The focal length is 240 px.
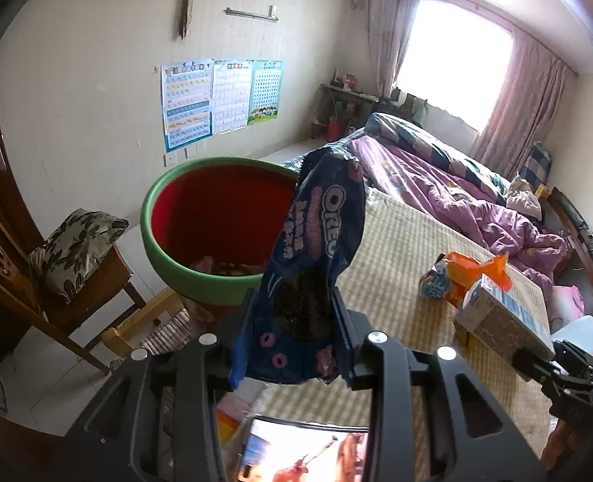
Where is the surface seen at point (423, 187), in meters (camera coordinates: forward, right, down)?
(1.156, 0.706, -0.291)

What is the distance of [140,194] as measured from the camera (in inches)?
49.43

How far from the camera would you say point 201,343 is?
7.3 cm

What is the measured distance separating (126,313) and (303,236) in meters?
0.999

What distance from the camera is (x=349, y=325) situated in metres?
0.086

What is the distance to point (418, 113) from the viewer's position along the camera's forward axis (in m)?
2.160

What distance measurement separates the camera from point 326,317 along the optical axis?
0.332 ft

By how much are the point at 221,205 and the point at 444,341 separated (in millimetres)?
382

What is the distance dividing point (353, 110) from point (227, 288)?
2914 millimetres

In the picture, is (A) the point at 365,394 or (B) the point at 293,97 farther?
(B) the point at 293,97

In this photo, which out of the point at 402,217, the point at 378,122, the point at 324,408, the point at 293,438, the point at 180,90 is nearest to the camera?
the point at 293,438

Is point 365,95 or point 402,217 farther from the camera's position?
point 365,95

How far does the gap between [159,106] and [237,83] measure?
0.646 meters

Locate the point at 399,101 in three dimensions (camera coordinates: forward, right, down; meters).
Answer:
(2.229, 1.212, -1.630)

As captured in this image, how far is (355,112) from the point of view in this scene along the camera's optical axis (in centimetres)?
250.8

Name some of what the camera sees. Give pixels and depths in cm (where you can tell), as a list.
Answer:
- phone [303, 461]
- Oreo wrapper [314, 262]: 10.7 cm
- bed [468, 193]: 118.2 cm
- bin [203, 285]: 18.6 cm

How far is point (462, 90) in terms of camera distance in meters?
1.750

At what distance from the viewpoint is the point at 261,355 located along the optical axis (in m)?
0.099
